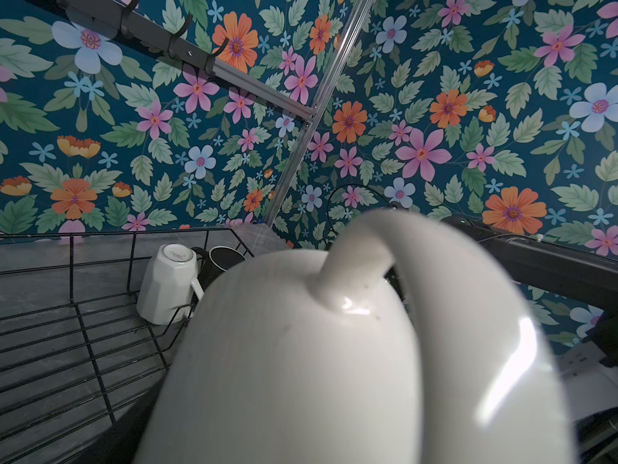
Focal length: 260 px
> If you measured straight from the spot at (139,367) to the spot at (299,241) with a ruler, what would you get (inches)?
25.9
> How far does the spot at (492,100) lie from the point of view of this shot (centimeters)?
64.1
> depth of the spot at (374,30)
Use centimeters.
77.8
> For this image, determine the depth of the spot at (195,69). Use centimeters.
54.7
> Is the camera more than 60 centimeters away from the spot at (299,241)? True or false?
true
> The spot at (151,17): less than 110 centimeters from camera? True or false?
true
